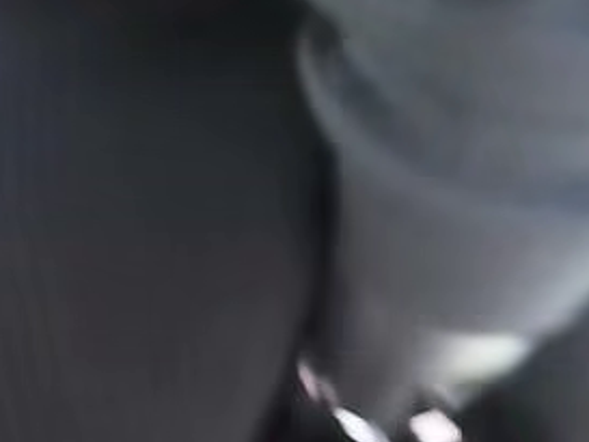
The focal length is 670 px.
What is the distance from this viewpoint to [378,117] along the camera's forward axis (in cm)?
6.7

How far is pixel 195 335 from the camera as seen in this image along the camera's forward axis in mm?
80

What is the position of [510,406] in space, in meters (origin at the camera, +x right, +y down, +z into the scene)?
(0.028, 0.025, 0.091)

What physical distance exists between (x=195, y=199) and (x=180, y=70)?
14 mm

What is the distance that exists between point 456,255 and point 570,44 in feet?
0.073

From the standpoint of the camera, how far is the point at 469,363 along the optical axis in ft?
0.290

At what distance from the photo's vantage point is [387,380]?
8.8 cm

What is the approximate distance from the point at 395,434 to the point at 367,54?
0.052 meters

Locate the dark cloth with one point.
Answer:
(11, 410)

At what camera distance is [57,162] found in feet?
0.234

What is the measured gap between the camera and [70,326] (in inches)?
2.87

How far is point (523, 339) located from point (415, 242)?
2.1cm

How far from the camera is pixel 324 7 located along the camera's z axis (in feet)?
0.217

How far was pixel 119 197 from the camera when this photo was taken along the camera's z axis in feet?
0.240

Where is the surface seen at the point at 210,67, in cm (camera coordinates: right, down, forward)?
(-1.0, -1.7, 7.6)
